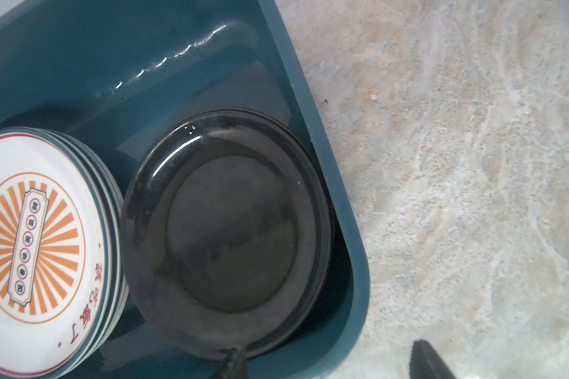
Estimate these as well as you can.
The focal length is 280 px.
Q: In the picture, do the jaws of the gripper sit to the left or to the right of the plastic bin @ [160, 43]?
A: right
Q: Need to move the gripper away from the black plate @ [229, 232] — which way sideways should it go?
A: right
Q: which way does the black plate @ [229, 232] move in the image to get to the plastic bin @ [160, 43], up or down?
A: up
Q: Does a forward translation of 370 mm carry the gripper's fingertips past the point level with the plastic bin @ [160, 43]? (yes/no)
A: yes
